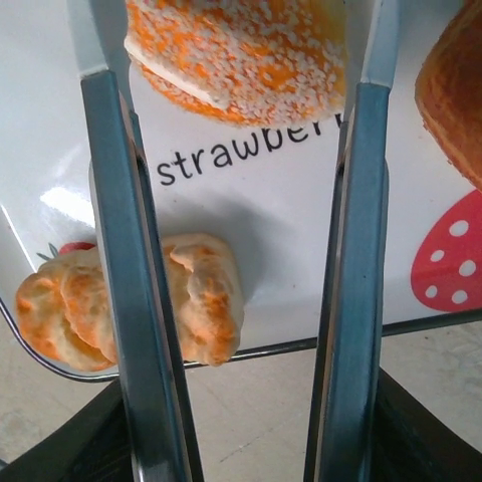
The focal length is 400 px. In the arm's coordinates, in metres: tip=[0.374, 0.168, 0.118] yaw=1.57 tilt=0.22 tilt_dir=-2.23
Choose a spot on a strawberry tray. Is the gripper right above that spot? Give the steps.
Strawberry tray: pixel (7, 158)
Where the gripper would land: (291, 230)
Offset right in the picture ≈ -0.153 m
Offset up in the picture ≈ 0.034 m
Picture right, in the arm's axes = (cos(yaw), sin(yaw)) = (cos(1.57), sin(1.57)) = (0.001, 1.000)
Picture up, in the arm's axes = (-sin(yaw), cos(yaw)) = (-1.000, 0.001)
Move = offset right * picture right + offset up * picture up = -0.153 * (0.001, 1.000) + 0.034 * (-1.000, 0.001) = (-0.034, -0.153) m
New position = tip + move = (0.374, 0.168) + (-0.034, -0.153) = (0.340, 0.015) m
Length of the move = sqrt((-0.034)^2 + (-0.153)^2) = 0.157 m
Lined up (within 0.02 m)? 0.157 >= 0.02, so no
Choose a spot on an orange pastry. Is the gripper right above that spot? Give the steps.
Orange pastry: pixel (241, 62)
Where the gripper would land: (291, 230)
Offset right in the picture ≈ -0.016 m
Offset up in the picture ≈ 0.074 m
Picture right, in the arm's axes = (cos(yaw), sin(yaw)) = (cos(1.57), sin(1.57)) = (0.001, 1.000)
Picture up, in the arm's axes = (-sin(yaw), cos(yaw)) = (-1.000, 0.001)
Move = offset right * picture right + offset up * picture up = -0.016 * (0.001, 1.000) + 0.074 * (-1.000, 0.001) = (-0.074, -0.016) m
New position = tip + move = (0.374, 0.168) + (-0.074, -0.016) = (0.300, 0.152) m
Length of the move = sqrt((-0.074)^2 + (-0.016)^2) = 0.076 m
Lined up (within 0.02 m)? 0.076 >= 0.02, so no
